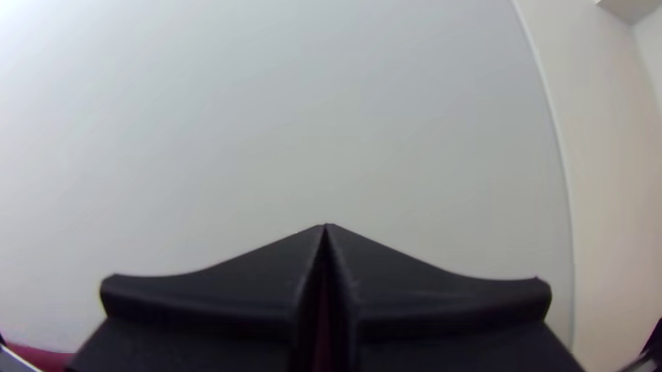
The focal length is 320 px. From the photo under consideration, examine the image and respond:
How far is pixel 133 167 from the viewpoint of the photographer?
392mm

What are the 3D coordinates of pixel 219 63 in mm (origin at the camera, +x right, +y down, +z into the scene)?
(-168, -182, 440)

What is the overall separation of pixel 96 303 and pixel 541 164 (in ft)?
2.673

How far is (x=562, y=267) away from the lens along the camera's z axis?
1.765 feet

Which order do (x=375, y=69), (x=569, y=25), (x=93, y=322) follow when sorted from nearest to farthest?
(x=93, y=322) → (x=375, y=69) → (x=569, y=25)

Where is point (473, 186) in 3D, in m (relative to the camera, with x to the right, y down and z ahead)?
(0.238, 0.006, 0.506)

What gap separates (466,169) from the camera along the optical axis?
50.7 cm

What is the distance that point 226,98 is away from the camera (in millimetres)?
435

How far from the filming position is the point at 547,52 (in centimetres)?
58.3

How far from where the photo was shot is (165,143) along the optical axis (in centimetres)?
40.7

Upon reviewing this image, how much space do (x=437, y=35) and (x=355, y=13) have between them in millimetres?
163

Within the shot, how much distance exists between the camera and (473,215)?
499mm

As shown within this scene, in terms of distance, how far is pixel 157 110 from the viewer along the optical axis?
409mm

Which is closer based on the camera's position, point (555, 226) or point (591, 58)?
point (555, 226)

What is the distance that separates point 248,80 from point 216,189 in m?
0.167

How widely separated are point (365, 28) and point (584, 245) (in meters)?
0.668

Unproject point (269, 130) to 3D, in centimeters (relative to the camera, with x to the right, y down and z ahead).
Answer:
(-8.6, -7.7, 44.3)

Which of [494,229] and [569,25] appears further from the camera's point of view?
[569,25]

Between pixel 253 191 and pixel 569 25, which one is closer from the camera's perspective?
pixel 253 191

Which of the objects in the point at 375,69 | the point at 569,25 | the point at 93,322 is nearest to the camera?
the point at 93,322

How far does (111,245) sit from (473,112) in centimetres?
62.1

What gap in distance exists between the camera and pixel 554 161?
1.854ft

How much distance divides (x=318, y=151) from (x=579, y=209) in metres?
0.595
